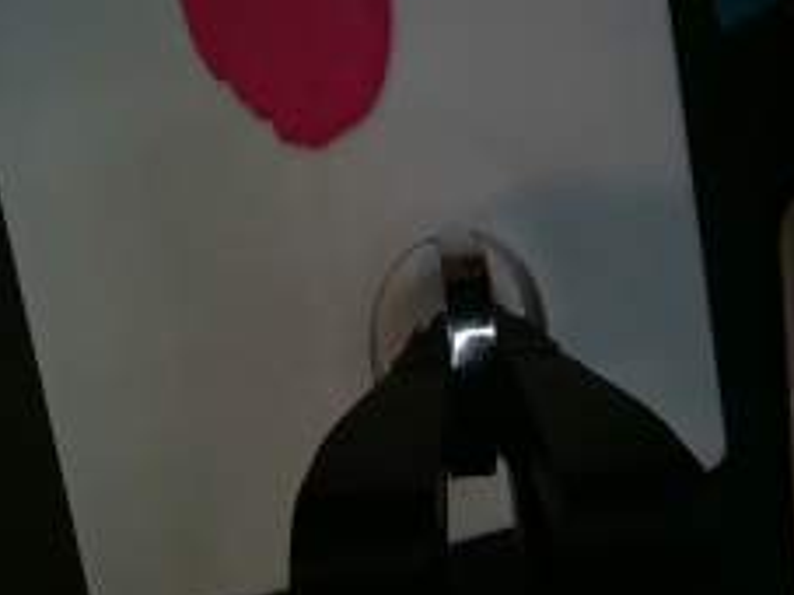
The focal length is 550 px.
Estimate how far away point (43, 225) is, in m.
0.205
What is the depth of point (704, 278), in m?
0.219
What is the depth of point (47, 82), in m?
0.200
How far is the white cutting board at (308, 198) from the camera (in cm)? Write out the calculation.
True size: about 25.7 cm
Edge pixels: (13, 238), (682, 148)
Apparent size = sqrt((682 - 13)^2 + (238 - 148)^2) = 675 px
Distance = focal length * true size / apparent size = 550 * 25.7 / 675 = 20.9 cm
